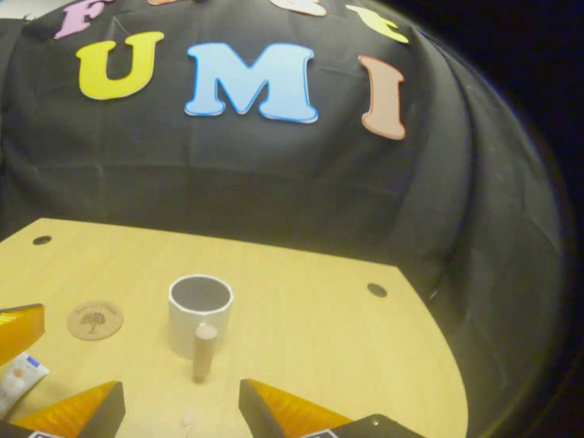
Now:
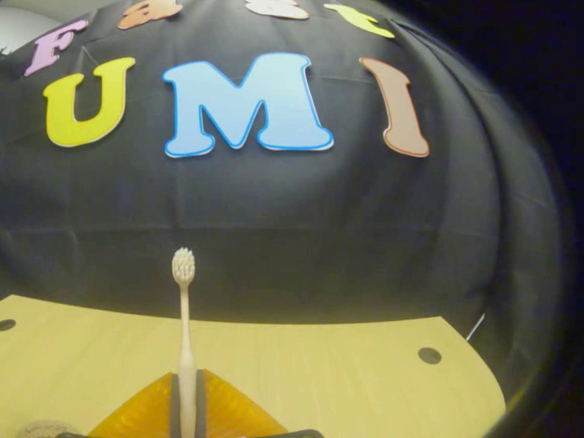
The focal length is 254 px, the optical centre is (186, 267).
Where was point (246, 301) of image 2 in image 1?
[237, 229]
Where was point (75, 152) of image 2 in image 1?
[105, 104]
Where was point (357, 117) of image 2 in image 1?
[343, 102]
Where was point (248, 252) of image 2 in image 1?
[241, 190]
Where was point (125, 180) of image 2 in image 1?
[149, 129]
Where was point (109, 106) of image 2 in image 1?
[138, 70]
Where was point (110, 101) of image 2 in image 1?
[140, 66]
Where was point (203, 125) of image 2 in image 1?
[217, 94]
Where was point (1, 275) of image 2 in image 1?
[25, 205]
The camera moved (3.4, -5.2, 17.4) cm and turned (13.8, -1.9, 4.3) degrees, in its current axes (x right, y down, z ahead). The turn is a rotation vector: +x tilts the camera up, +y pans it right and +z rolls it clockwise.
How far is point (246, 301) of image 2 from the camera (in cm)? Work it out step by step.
Match in image 1: (237, 229)
Lens distortion: too large to triangulate
Depth ≈ 57.6 cm
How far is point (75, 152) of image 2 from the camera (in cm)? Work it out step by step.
Match in image 1: (105, 104)
Lens distortion: too large to triangulate
Depth ≈ 59.5 cm
